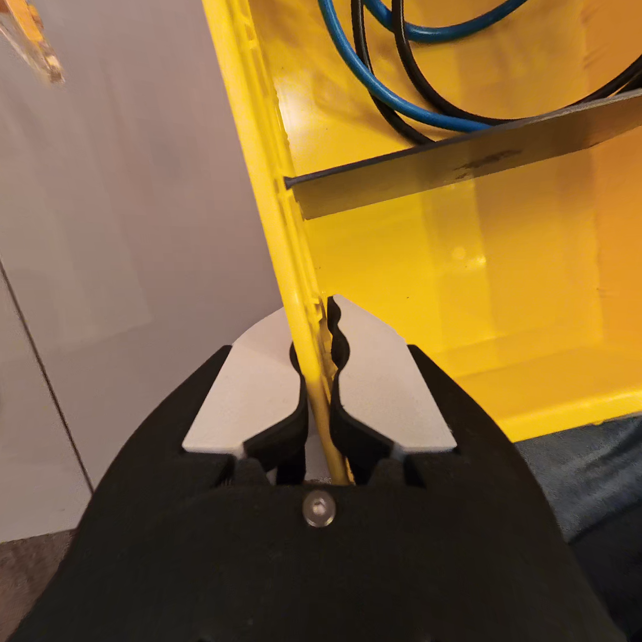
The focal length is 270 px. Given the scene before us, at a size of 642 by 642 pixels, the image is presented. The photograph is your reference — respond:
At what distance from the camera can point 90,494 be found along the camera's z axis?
20.9cm

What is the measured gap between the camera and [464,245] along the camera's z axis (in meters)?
0.174

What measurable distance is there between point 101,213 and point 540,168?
0.274 m

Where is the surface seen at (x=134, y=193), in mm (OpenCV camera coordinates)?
(-116, -79, 167)

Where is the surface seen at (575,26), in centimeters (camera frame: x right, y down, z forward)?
(14.7, -16.9, 15.5)

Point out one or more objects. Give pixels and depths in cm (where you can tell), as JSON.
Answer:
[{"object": "black divider", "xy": [451, 174]}, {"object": "yellow bin", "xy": [451, 278], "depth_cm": 17.7}, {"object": "grey tabletop", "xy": [139, 208], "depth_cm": 16.9}]

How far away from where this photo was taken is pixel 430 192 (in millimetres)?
167

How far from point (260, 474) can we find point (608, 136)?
9.43 inches

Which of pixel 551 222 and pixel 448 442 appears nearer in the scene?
pixel 448 442

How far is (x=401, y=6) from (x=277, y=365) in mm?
187

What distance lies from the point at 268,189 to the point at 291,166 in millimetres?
84

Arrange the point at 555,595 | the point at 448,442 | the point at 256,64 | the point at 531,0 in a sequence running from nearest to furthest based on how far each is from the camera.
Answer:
the point at 555,595 → the point at 448,442 → the point at 256,64 → the point at 531,0

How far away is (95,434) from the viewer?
19.8 cm

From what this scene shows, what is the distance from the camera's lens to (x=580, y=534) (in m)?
0.203

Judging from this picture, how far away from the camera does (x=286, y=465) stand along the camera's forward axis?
199mm

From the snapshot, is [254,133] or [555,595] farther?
[254,133]

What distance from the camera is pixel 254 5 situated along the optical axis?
5.86 inches

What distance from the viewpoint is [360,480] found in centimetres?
11.0
